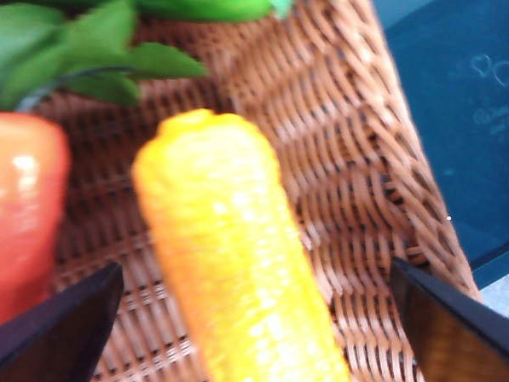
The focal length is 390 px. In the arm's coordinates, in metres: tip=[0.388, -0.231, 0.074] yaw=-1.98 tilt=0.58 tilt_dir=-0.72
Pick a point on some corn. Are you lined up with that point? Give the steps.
Corn: at (234, 254)
Where the gripper would land: (261, 270)
Offset right in the picture ≈ -0.010 m
Offset up in the picture ≈ 0.005 m
Picture right, in the arm's axes = (cos(yaw), sin(yaw)) = (cos(-1.98), sin(-1.98)) = (-0.398, -0.917)
Picture up, in the arm's axes = (-sin(yaw), cos(yaw)) = (0.917, -0.398)
Move = offset right × picture right + offset up × picture up = -0.010 × (-0.398, -0.917) + 0.005 × (0.917, -0.398) = (0.009, 0.007) m
Goal = tip + move = (0.388, -0.231) + (0.009, 0.007) = (0.397, -0.224) m
Length of the move = √(0.009² + 0.007²) = 0.011 m
Lined up (within 0.02 m)? 0.011 < 0.02, so yes
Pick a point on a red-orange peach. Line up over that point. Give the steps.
Red-orange peach: at (17, 211)
Where the gripper would land: (261, 270)
Offset right in the picture ≈ -0.071 m
Offset up in the picture ≈ 0.018 m
Picture right, in the arm's axes = (cos(yaw), sin(yaw)) = (cos(-1.98), sin(-1.98)) = (-0.398, -0.917)
Picture up, in the arm's axes = (-sin(yaw), cos(yaw)) = (0.917, -0.398)
Move = offset right × picture right + offset up × picture up = -0.071 × (-0.398, -0.917) + 0.018 × (0.917, -0.398) = (0.045, 0.058) m
Goal = tip + move = (0.388, -0.231) + (0.045, 0.058) = (0.433, -0.173) m
Length of the move = √(0.045² + 0.058²) = 0.073 m
Lined up already (within 0.02 m)? 0.073 ≥ 0.02, so no
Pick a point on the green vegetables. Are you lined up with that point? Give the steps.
Green vegetables: at (107, 67)
Where the gripper would land: (261, 270)
Offset right in the picture ≈ -0.051 m
Offset up in the picture ≈ 0.066 m
Picture right, in the arm's axes = (cos(yaw), sin(yaw)) = (cos(-1.98), sin(-1.98)) = (-0.398, -0.917)
Picture up, in the arm's axes = (-sin(yaw), cos(yaw)) = (0.917, -0.398)
Move = offset right × picture right + offset up × picture up = -0.051 × (-0.398, -0.917) + 0.066 × (0.917, -0.398) = (0.081, 0.020) m
Goal = tip + move = (0.388, -0.231) + (0.081, 0.020) = (0.469, -0.211) m
Length of the move = √(0.081² + 0.020²) = 0.083 m
Lined up (within 0.02 m)? 0.083 ≥ 0.02, so no
